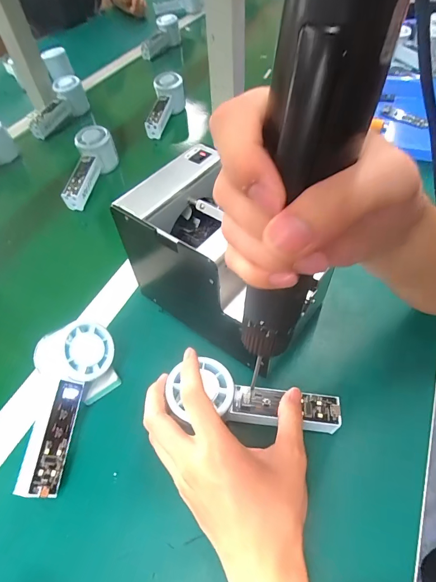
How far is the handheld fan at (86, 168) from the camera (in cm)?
57.5
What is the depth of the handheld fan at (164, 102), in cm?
69.1
